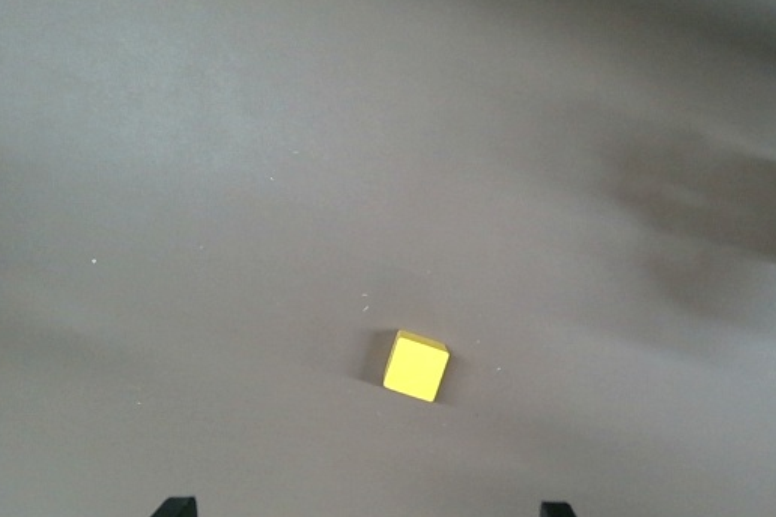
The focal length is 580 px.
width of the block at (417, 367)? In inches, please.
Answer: Approximately 2.2 in.
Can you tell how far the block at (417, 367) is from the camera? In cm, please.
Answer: Approximately 53.7 cm.
